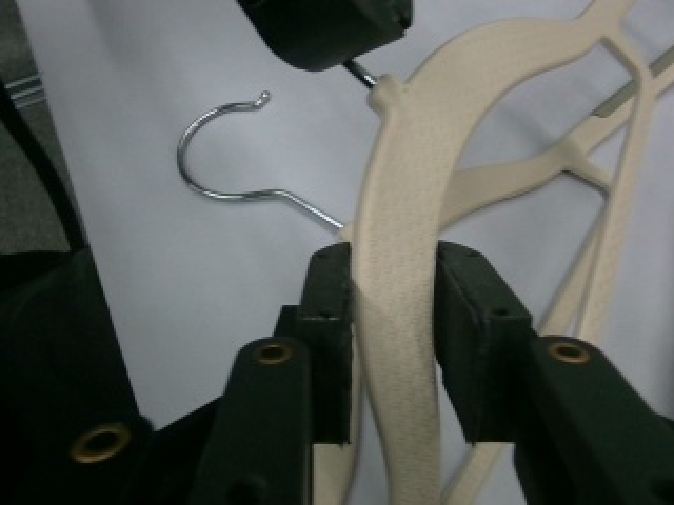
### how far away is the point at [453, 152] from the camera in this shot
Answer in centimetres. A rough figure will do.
10 centimetres.

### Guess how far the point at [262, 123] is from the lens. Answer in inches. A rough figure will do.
7 inches.

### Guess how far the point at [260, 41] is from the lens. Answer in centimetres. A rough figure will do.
21 centimetres.

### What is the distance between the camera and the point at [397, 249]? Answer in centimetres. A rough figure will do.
8 centimetres.

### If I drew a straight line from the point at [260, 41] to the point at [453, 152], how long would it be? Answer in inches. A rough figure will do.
6 inches.

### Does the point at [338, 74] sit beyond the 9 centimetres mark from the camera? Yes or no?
Yes.

